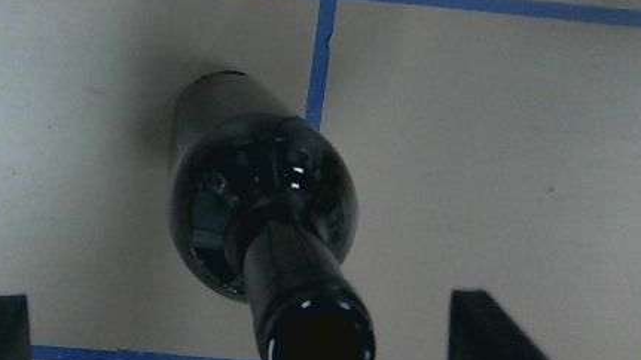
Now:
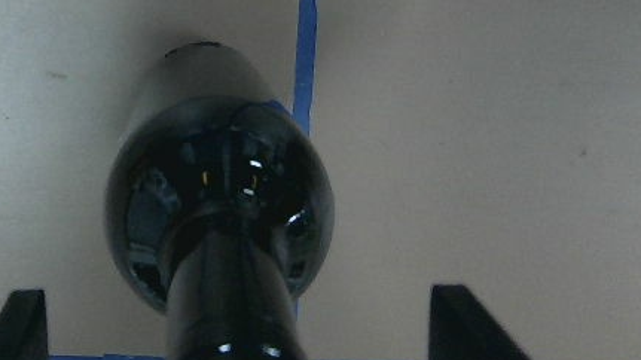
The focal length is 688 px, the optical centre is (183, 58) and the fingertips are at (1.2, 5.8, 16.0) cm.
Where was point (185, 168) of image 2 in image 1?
[241, 171]
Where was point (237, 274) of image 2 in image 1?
[298, 245]
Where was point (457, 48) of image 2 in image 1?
[447, 91]
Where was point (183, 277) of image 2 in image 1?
[257, 249]
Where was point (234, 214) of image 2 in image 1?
[286, 205]
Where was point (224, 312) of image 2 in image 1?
[295, 268]
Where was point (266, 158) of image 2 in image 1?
[307, 165]
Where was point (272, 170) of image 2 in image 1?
[312, 175]
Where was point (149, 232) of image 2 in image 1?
[213, 221]
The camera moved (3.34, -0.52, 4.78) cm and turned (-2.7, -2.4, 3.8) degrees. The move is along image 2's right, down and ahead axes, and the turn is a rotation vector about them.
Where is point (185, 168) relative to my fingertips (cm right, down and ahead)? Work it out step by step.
Match in image 1: (241, 171)
Lens distortion: small
Corrected for the turn = (241, 171) rotated by (2.7, 2.4, -3.8) degrees = (276, 133)
Shift in x = 276 − 185 = 91 px
Pixels from centre = 276 − 183 = 93 px
Depth = (focal length × move right − pixels from centre × move ahead) / shift = (688 × 3.34 − 93 × 4.78) / 91 = (2297.92 − 444.54) / 91 = 1853.38 / 91 = 20.4 cm
Right of the camera = (x − centre x) × depth / focal length = (185 − 183) × 20.4 / 688 = 0.1 cm
Down from the camera = (y − centre y) × depth / focal length = (168 − 58) × 20.4 / 688 = 3.3 cm
Offset = (right, down, depth) − fingertips = (0.1, 3.3, 20.4) − (1.2, 5.8, 16.0) = (-1.1, -2.5, 4.4) cm
Between the fingers? no
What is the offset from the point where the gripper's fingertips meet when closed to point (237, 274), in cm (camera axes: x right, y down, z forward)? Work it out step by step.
Match in image 1: (298, 245)
Lens distortion: small
Corrected for the turn = (298, 245) rotated by (2.7, 2.4, -3.8) degrees = (337, 203)
Shift in x = 337 − 237 = 100 px
Pixels from centre = 337 − 183 = 154 px
Depth = (focal length × move right − pixels from centre × move ahead) / shift = (688 × 3.34 − 154 × 4.78) / 100 = (2297.92 − 736.12) / 100 = 1561.8 / 100 = 15.6 cm
Right of the camera = (x − centre x) × depth / focal length = (237 − 183) × 15.6 / 688 = 1.2 cm
Down from the camera = (y − centre y) × depth / focal length = (274 − 58) × 15.6 / 688 = 4.9 cm
Offset = (right, down, depth) − fingertips = (1.2, 4.9, 15.6) − (1.2, 5.8, 16.0) = (0.0, -0.9, -0.4) cm
Between the fingers? yes
